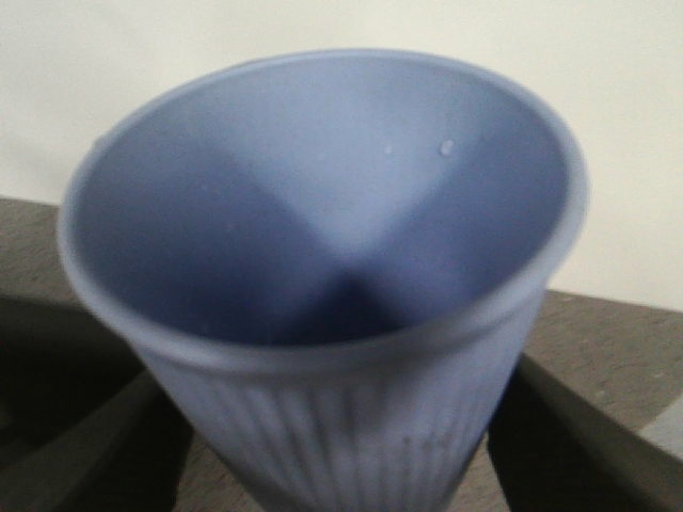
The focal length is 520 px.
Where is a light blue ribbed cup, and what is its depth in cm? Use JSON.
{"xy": [323, 237], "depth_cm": 13.6}
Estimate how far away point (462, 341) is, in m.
0.060
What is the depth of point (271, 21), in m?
0.345
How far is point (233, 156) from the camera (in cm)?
11.4
